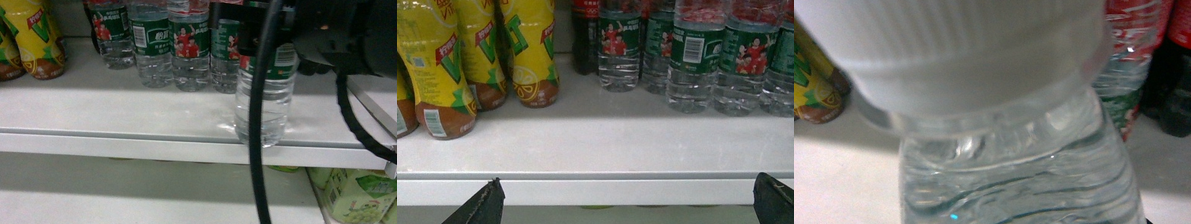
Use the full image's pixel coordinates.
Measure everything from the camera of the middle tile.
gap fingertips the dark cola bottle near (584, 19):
0.435 m
